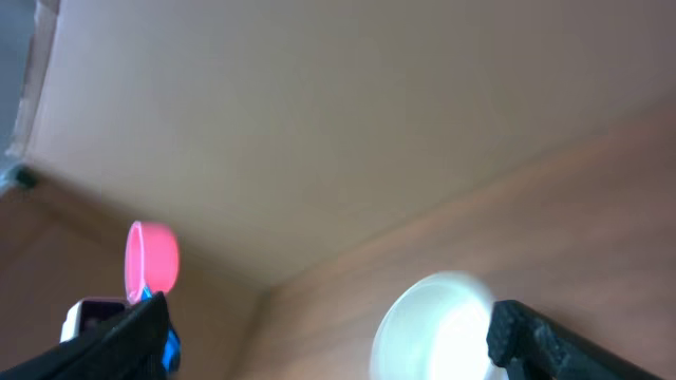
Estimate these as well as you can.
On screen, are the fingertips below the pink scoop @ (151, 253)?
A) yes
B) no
A

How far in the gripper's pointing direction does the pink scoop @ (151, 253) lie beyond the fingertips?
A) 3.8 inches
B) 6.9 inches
B

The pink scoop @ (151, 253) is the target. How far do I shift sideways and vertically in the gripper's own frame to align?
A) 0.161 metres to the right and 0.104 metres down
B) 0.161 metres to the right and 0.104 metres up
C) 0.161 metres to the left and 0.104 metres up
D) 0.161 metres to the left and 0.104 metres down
D

